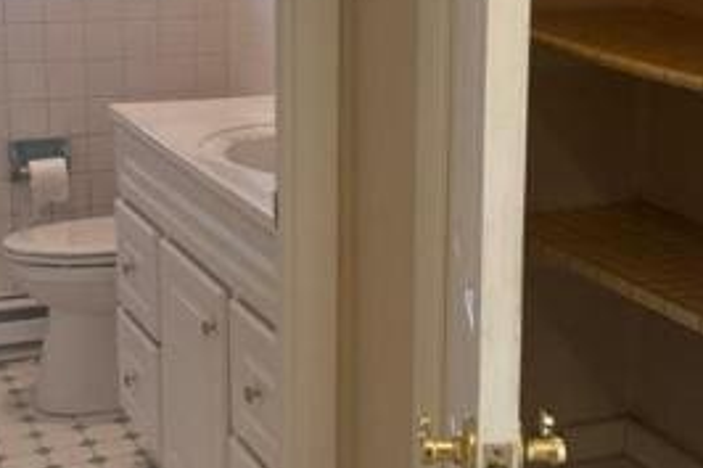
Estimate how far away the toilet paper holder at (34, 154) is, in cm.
428.9
